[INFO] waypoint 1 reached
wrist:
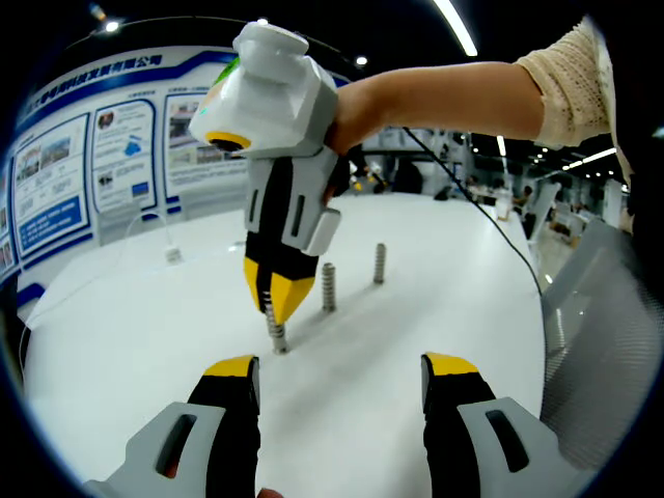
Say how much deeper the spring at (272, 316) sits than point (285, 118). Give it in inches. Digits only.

3.1

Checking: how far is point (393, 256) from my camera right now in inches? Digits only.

16.2

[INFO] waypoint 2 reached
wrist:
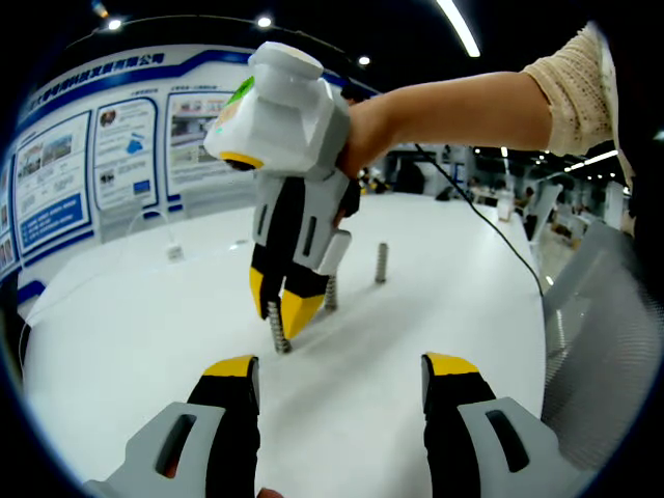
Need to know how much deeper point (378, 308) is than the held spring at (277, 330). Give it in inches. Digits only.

3.1

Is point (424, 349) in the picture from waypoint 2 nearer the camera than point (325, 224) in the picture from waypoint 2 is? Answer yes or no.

No.

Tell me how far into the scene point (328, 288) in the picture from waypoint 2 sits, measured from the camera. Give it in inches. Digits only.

9.4

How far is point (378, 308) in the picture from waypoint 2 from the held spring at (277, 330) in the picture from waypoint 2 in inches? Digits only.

5.1

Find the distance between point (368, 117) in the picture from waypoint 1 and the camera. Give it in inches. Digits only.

5.3

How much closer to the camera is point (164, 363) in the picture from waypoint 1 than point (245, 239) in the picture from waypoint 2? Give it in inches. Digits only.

14.7

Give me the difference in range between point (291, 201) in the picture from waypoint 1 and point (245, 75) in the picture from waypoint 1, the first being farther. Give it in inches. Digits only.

2.5

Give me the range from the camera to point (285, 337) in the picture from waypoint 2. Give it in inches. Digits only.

6.6

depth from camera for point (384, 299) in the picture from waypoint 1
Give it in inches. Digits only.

10.8

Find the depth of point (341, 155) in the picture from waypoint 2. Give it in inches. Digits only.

5.5

